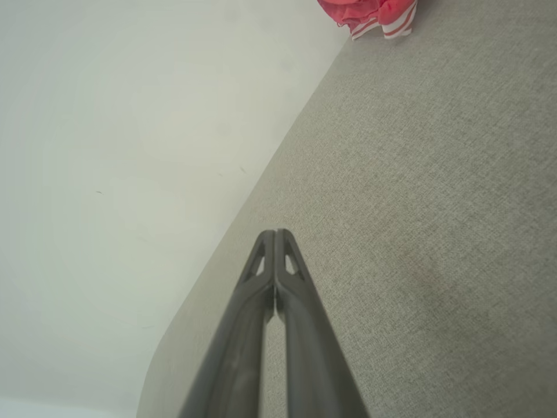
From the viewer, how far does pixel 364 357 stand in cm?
16.1

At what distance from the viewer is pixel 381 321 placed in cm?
16.3

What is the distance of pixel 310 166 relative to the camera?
344mm

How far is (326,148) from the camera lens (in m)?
0.33

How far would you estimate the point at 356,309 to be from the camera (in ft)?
0.59

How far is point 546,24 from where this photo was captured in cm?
15.9

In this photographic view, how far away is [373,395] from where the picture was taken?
0.15 m

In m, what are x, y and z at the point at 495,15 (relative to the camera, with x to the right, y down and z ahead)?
(0.150, -0.135, 0.195)

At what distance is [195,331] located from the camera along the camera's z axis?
40.8cm

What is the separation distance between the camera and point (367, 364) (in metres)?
0.16
